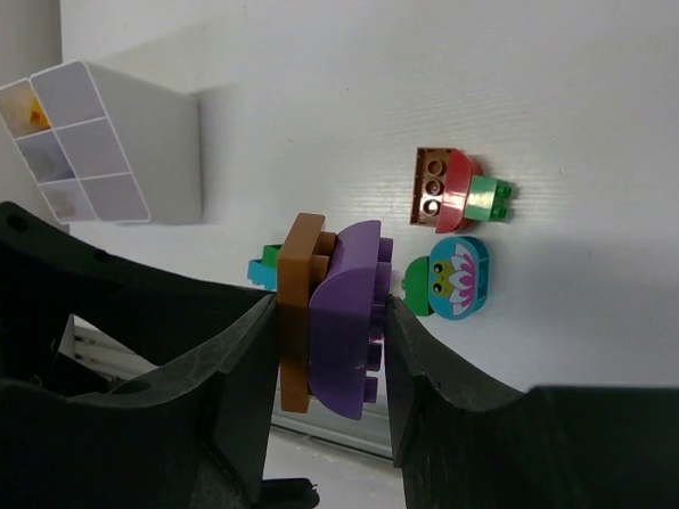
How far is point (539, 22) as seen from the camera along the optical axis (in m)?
0.32

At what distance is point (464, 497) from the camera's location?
0.174 ft

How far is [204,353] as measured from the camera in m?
0.10

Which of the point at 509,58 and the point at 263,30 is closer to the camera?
the point at 509,58

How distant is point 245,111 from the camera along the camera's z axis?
476mm

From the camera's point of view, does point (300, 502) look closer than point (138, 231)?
Yes

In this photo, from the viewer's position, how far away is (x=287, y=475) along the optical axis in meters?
0.47

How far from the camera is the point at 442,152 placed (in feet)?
1.16

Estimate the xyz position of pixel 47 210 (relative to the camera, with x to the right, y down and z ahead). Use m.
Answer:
(-0.456, -0.069, 0.700)

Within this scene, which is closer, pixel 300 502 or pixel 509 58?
pixel 300 502

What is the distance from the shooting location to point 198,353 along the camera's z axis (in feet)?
0.31

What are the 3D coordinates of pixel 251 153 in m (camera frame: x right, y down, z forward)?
(-0.093, -0.107, 0.474)

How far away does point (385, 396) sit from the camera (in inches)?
16.26

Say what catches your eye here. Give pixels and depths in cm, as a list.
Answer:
- orange plate (431, 186): 36.0 cm
- purple brick (353, 311): 13.2 cm
- green brick (493, 197): 31.2 cm
- orange-brown plate (300, 311): 13.5 cm

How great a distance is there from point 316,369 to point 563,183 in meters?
0.25

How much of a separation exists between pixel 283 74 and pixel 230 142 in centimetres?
9.6

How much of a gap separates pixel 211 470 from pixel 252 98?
448 millimetres

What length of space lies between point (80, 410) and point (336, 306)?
3.64 inches
